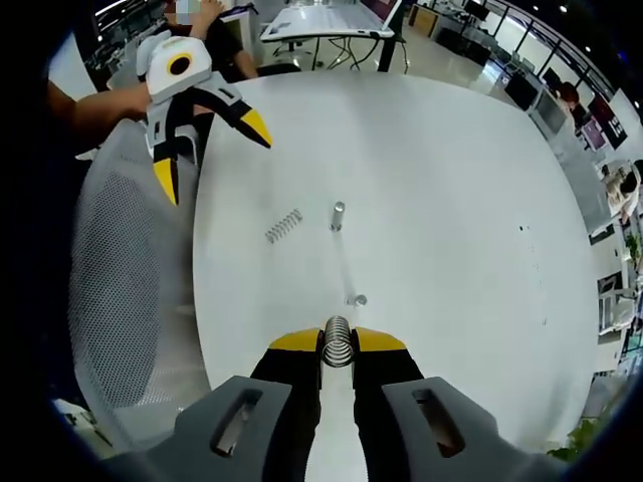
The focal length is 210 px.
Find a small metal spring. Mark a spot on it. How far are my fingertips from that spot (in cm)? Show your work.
Where the fingertips would meet: at (336, 333), depth ≈ 12.5 cm
Small metal spring: at (282, 228), depth ≈ 27.4 cm
Forward = object depth - fingertip depth = 27.4 - 12.5 = 14.9 cm
Right of the fingertips ≈ -6.6 cm
Down from the fingertips ≈ -7.2 cm
Straight-line distance = sqrt(forward^2 + right^2 + down^2) = sqrt(14.9^2 + (-6.6)^2 + (-7.2)^2) = 17.8 cm
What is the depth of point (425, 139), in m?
0.354
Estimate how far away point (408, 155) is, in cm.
33.4
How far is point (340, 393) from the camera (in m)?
0.206
